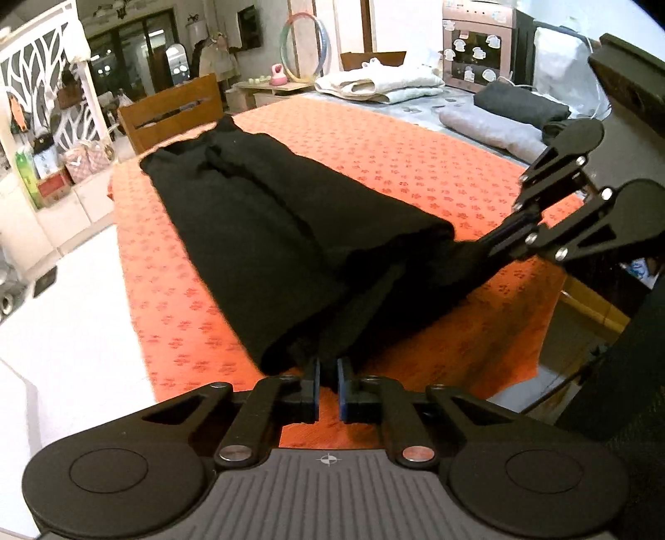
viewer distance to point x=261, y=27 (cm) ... 303
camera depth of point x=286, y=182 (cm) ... 31
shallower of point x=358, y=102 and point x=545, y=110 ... point x=545, y=110
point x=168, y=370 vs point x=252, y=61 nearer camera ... point x=168, y=370
